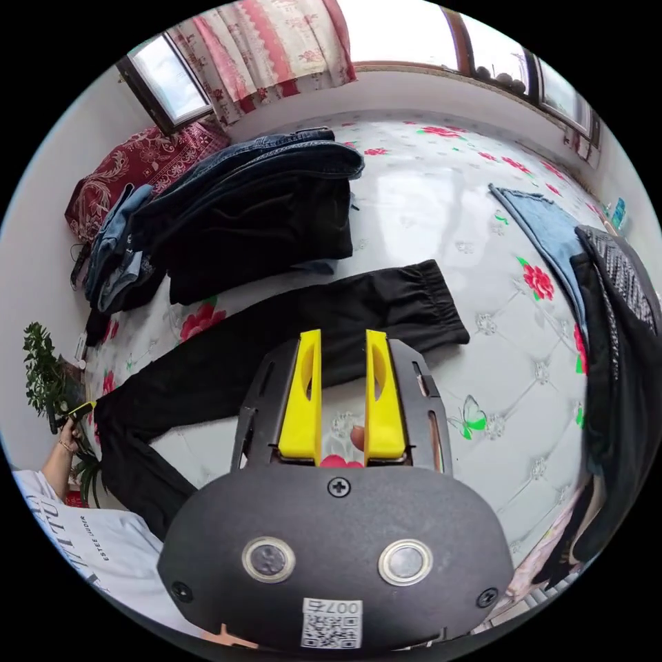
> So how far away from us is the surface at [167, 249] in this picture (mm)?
Approximately 271mm.
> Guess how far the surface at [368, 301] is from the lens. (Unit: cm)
Somewhere near 29.0cm.
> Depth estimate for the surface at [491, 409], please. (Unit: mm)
Roughly 211mm from the viewpoint.
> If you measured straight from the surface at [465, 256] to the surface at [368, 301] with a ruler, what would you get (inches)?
Roughly 8.8in in a straight line.
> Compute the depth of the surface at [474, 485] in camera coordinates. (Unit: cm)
Maybe 17.8cm.
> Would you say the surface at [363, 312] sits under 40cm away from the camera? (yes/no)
Yes
